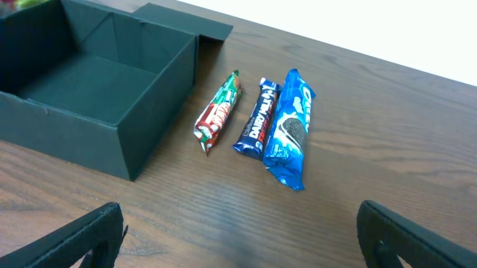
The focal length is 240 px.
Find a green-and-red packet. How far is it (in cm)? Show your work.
Position in the image: (212, 118)
Edge pixels: (208, 105), (228, 115)
Size in pixels = sqrt((228 - 208)^2 + (115 - 105)^2) = 22 px
True size ≈ 2.8 cm
Distance = focal length * true size / size in pixels = 240 * 2.8 / 22 = 30.5 cm
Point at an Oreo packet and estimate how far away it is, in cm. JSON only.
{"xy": [284, 155], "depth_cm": 24.7}
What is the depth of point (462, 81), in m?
0.544
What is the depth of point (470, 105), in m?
0.479
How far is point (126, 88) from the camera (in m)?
0.330
